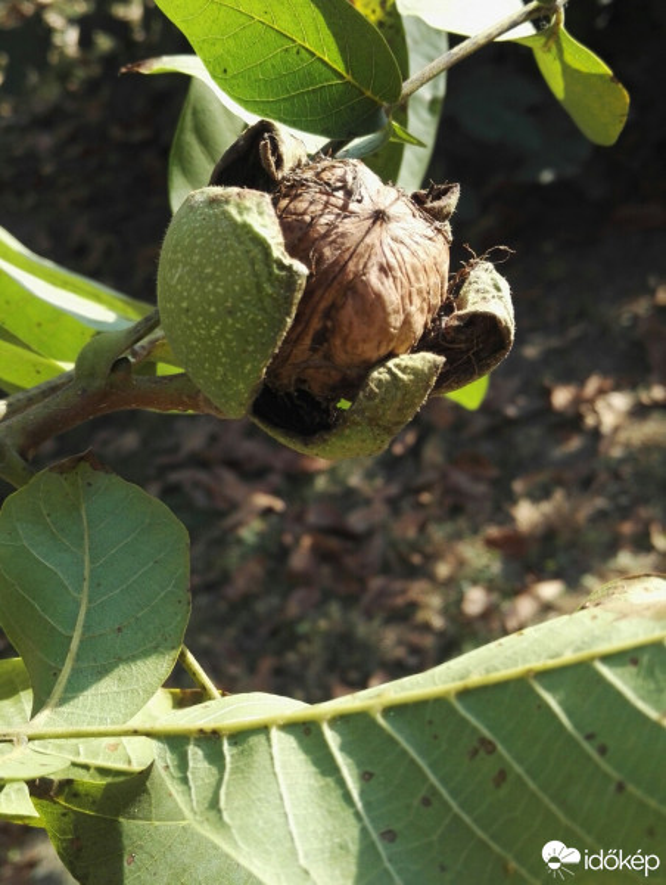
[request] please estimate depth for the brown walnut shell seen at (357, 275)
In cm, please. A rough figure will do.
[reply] 27 cm
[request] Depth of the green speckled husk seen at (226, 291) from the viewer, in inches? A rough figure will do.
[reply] 10 in
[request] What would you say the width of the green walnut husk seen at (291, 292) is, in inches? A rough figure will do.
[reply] 2 in
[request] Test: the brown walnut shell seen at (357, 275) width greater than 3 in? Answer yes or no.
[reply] no
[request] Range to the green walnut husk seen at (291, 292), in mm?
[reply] 261 mm
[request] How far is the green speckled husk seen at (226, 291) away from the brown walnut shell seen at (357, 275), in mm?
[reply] 23 mm
